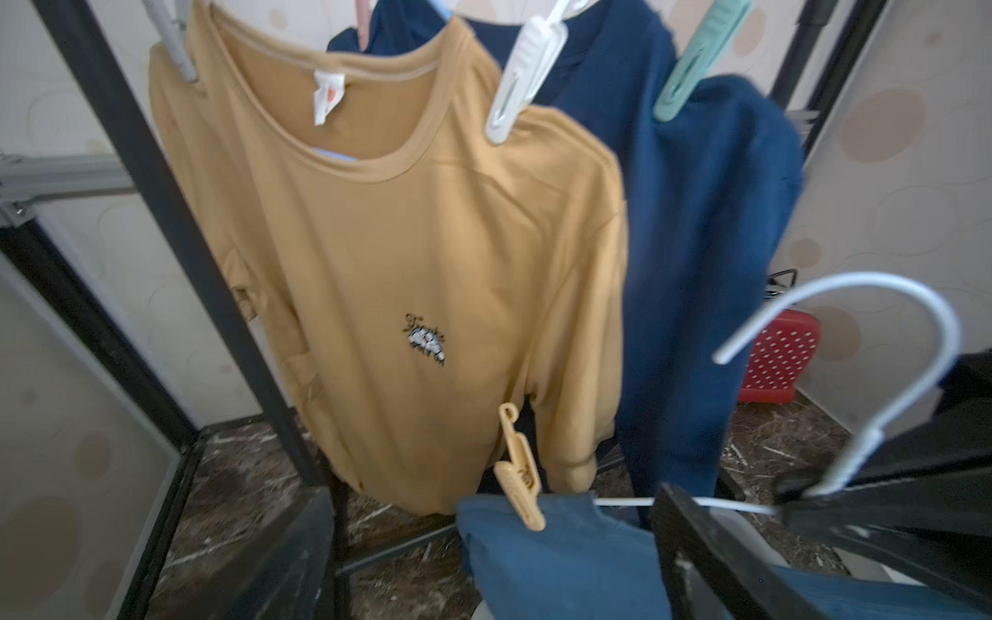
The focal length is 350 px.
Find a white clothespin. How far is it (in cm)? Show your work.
Location: (542, 37)
Edges: (510, 54), (547, 75)
Size in pixels = sqrt((547 - 510)^2 + (75 - 54)^2) = 43 px
Real size ≈ 1.9 cm
Distance from the camera = focal length * real size / size in pixels = 350 * 1.9 / 43 = 15.5 cm
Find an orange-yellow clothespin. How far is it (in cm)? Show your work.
Location: (518, 476)
Edges: (496, 475), (535, 462)
Size in pixels = sqrt((535 - 496)^2 + (475 - 462)^2) = 41 px
Real size ≈ 2.5 cm
Distance from the camera = focal length * real size / size in pixels = 350 * 2.5 / 41 = 21.3 cm
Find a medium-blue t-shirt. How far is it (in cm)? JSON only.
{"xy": [711, 166], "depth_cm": 19.0}
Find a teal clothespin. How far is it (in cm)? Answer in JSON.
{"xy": [721, 22], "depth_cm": 16.6}
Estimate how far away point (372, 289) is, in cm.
29.3
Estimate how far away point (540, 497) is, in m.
0.219
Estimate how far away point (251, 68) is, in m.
0.240
